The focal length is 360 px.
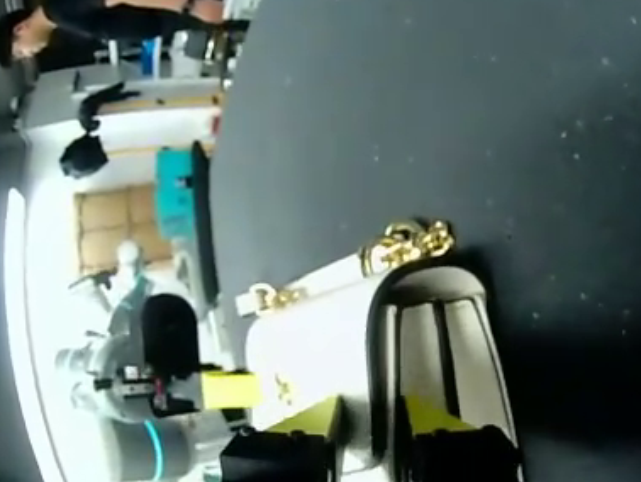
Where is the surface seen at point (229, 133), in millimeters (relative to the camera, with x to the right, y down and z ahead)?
(-149, -172, 550)

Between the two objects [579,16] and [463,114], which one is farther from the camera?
[463,114]

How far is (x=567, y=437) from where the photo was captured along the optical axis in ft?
0.25

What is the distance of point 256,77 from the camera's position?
0.38 meters

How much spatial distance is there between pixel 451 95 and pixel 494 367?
0.312ft

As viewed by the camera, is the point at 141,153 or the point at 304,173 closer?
the point at 304,173

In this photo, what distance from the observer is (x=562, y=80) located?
0.07m

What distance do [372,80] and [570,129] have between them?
108 millimetres

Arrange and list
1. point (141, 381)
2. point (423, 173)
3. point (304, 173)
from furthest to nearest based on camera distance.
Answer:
point (141, 381), point (304, 173), point (423, 173)

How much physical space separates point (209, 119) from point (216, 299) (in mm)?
2639

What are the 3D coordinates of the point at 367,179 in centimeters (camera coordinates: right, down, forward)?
(2.2, -3.0, 17.4)

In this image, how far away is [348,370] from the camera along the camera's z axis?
114mm

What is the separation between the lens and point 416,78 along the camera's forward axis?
0.13 m

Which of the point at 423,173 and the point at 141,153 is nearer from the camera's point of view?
the point at 423,173

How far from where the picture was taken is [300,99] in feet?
0.83

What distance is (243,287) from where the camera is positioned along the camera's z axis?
1.680ft

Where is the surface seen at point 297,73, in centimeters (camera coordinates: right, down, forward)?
(-2.1, -12.9, 25.8)

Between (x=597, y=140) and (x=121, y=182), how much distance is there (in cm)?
376.4

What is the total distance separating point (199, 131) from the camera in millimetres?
3506

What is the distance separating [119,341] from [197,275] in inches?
45.77

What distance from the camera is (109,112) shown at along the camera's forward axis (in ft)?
9.48

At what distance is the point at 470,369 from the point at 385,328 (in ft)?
0.11

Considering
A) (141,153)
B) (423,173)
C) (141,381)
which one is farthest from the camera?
(141,153)
